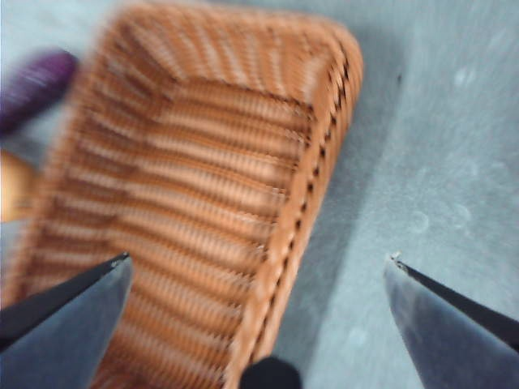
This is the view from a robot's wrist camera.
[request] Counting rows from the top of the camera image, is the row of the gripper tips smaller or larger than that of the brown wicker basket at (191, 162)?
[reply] Larger
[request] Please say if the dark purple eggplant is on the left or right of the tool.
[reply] Left
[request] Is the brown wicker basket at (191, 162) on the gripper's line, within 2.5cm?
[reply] No
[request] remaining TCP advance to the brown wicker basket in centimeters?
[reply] 16.1cm
